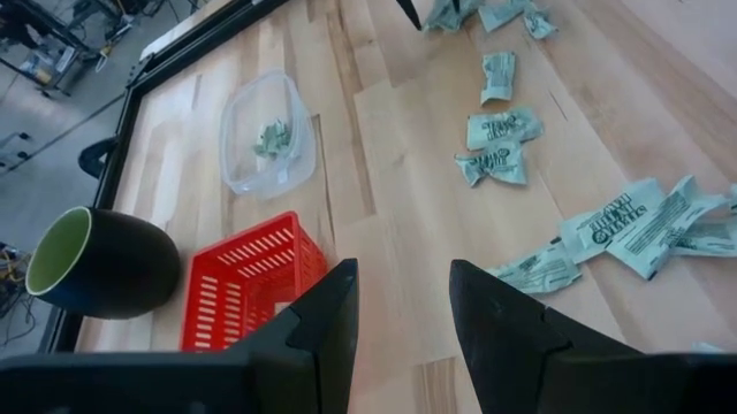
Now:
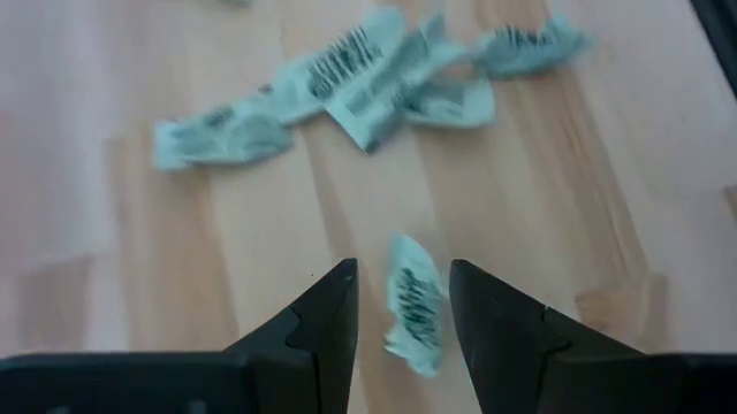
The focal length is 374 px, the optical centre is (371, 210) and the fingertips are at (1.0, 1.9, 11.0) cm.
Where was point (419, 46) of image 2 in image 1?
[679, 201]
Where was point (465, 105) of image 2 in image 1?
[732, 238]
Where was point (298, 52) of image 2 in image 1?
[574, 215]
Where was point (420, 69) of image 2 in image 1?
[684, 217]
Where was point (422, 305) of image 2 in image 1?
out of view
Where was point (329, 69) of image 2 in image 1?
[606, 224]
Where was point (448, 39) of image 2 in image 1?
[703, 193]
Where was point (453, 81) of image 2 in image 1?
[715, 222]
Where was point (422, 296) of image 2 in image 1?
out of view
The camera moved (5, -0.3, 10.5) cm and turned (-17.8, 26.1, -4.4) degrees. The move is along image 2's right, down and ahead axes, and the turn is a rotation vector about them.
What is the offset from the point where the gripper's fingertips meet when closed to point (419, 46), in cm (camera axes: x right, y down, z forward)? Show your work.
Same point in image 1: (679, 201)
Lens distortion: small
Without the rotation = (679, 201) rotated by (17.8, -26.1, 4.4) degrees = (470, 108)
Parallax in y = 108 - 46 = 62 px
Pixels from centre = 108 - 210 = -102 px
Depth = (focal length * move down - pixels from centre * move ahead) / parallax = (374 * (-0.3) - (-102) * 10.5) / 62 = (-112.2 - (-1071)) / 62 = 958.8 / 62 = 15.5 cm
Right of the camera = (x - centre x) * depth / focal length = (419 - 371) * 15.5 / 374 = 2.0 cm
Down from the camera = (y - centre y) * depth / focal length = (46 - 210) * 15.5 / 374 = -6.8 cm
Offset = (right, down, depth) - fingertips = (2.0, -6.8, 15.5) - (1.0, 1.9, 11.0) = (1.0, -8.7, 4.5) cm
Between the fingers? no
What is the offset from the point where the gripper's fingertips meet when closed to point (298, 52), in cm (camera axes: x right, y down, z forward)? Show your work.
Same point in image 1: (574, 215)
Lens distortion: small
Without the rotation = (574, 215) rotated by (17.8, -26.1, 4.4) degrees = (393, 109)
Parallax in x = 393 - 298 = 95 px
Pixels from centre = 393 - 371 = 22 px
Depth = (focal length * move right - pixels from centre * move ahead) / parallax = (374 * 5 - 22 * 10.5) / 95 = (1870 - 231) / 95 = 1639 / 95 = 17.3 cm
Right of the camera = (x - centre x) * depth / focal length = (298 - 371) * 17.3 / 374 = -3.4 cm
Down from the camera = (y - centre y) * depth / focal length = (52 - 210) * 17.3 / 374 = -7.3 cm
Offset = (right, down, depth) - fingertips = (-3.4, -7.3, 17.3) - (1.0, 1.9, 11.0) = (-4.4, -9.2, 6.3) cm
Between the fingers? no
